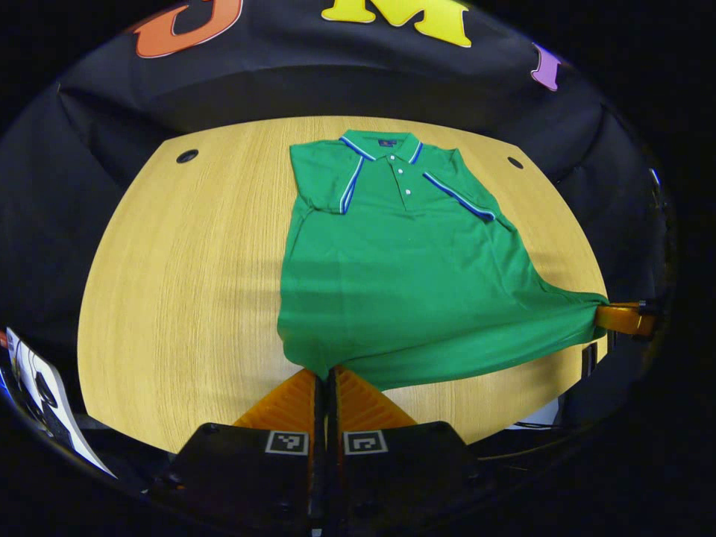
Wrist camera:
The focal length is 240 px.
the depth at the tabletop at (182, 298)? -> 24 centimetres.
Distance of the green shirt at (405, 283) from the lens? -> 28 centimetres.
How far is the collar at (388, 147) from where the picture was taken? -> 42 centimetres.
How far are the green shirt at (405, 283) and pixel (252, 227) from each other? -> 22 centimetres.
